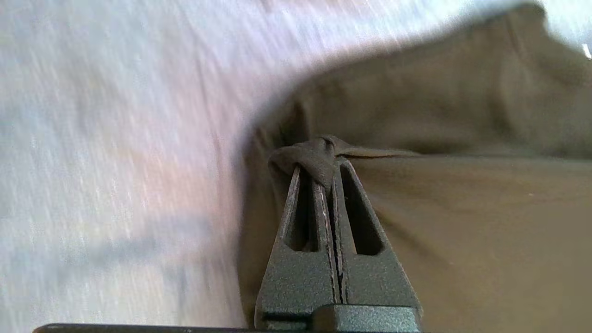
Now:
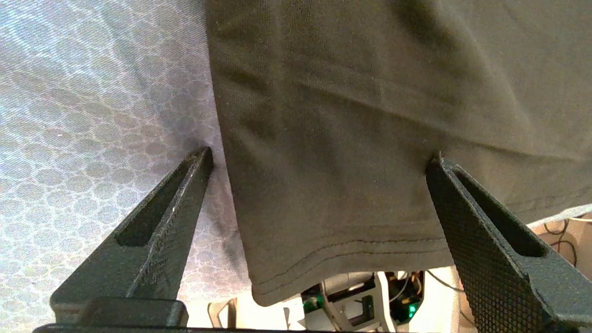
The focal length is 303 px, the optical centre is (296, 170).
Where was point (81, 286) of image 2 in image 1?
on the gripper
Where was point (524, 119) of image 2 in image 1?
out of view
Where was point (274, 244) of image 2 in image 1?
out of view
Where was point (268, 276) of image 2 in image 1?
out of view
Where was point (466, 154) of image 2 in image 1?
out of view
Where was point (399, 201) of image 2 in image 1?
out of view
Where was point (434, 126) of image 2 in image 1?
out of view
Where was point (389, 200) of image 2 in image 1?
out of view
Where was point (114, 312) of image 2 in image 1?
on the gripper
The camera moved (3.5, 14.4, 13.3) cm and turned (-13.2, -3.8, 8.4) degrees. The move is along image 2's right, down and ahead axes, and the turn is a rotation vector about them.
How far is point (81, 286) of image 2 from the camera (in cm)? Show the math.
Same point in image 1: it moves with the camera, so can't triangulate
Depth by eye ≈ 6.8 cm
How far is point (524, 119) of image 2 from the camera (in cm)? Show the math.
Same point in image 1: out of view, so can't triangulate
Depth by eye ≈ 17.2 cm
